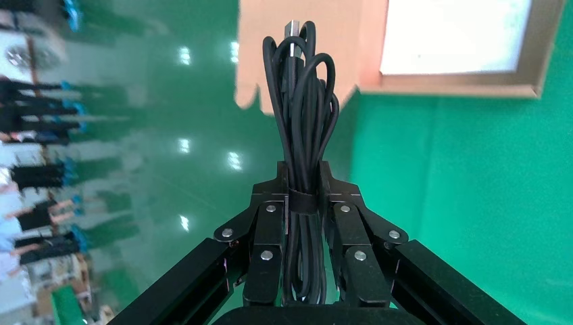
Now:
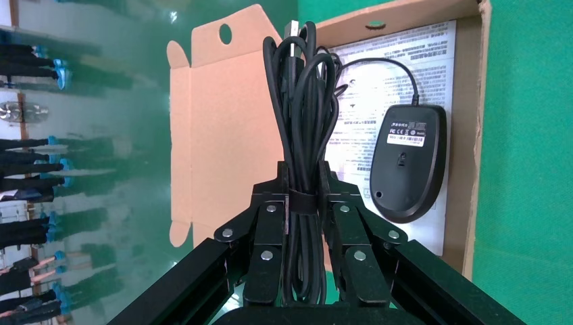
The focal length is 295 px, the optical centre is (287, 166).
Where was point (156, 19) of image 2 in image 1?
out of view
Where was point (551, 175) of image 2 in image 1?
out of view
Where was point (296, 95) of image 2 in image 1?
moved
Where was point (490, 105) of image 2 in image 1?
out of view
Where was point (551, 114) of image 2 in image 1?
out of view
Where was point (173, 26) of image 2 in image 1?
out of view
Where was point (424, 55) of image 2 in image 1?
out of view
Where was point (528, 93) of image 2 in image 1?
out of view
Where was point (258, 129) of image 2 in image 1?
out of view
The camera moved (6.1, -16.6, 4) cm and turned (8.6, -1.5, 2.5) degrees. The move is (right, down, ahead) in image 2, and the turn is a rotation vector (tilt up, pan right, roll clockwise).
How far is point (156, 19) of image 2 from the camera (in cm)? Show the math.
In image 1: out of view, so can't triangulate
Estimated depth ≈ 55.0 cm
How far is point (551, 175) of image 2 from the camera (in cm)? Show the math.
In image 1: out of view, so can't triangulate
Estimated depth ≈ 20.4 cm
